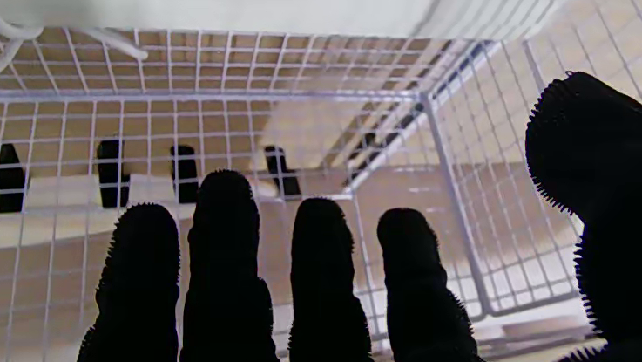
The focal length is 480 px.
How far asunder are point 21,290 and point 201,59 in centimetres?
26.9

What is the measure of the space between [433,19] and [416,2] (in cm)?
1.4

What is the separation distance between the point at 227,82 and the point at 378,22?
10.7cm

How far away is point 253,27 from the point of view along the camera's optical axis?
16.2cm

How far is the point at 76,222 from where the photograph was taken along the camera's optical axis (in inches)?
16.19

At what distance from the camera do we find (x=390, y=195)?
17.80 inches

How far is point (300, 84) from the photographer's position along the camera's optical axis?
10.13 inches

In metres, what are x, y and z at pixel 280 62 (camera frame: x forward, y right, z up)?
(0.236, -0.020, 0.059)

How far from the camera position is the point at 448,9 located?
16.6 centimetres

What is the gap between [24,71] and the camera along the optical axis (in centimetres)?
22.0

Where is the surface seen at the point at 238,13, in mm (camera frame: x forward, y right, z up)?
(155, -27, 55)

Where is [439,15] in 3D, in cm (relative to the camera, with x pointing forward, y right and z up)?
(16.8, 4.4, 6.1)

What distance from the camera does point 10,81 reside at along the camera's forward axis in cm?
22.4

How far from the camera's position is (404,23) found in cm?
17.0

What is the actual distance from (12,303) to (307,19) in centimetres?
32.9

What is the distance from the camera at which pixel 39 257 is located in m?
0.40

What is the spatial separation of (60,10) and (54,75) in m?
0.09

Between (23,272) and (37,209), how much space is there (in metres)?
0.05
